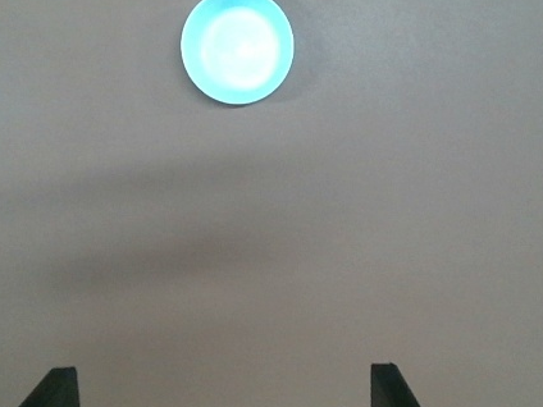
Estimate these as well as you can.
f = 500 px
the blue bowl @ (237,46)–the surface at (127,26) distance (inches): 5.1
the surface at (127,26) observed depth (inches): 21.9
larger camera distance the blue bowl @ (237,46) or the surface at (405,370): surface at (405,370)
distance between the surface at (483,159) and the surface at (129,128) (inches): 16.6
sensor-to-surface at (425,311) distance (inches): 25.0
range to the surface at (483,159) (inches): 23.3
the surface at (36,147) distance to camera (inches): 23.1
